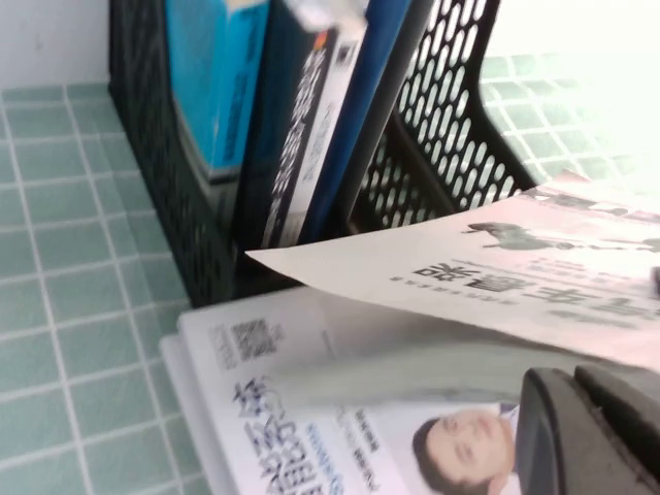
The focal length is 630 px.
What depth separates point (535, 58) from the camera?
792mm

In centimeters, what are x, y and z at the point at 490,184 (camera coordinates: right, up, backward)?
(13.1, 5.8, -52.4)

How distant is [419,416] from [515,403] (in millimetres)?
61

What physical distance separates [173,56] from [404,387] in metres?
0.232

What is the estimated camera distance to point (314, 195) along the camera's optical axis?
37.6cm

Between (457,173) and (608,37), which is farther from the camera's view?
(608,37)

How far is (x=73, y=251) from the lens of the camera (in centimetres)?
45.3

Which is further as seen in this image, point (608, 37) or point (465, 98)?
point (608, 37)

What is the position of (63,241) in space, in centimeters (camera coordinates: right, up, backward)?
(-19.4, 0.9, -45.5)

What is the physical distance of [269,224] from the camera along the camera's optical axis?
0.380 meters

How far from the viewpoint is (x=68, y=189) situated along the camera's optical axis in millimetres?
482

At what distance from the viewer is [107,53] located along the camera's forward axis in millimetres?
530

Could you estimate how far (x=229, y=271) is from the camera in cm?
36.4

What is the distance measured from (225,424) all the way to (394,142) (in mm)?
275

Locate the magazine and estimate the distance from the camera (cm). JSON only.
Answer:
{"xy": [339, 414], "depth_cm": 34.1}

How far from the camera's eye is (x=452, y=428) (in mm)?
355

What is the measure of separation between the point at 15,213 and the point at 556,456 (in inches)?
17.91

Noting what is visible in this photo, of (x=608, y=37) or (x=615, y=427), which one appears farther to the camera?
(x=608, y=37)

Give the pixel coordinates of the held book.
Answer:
(516, 278)
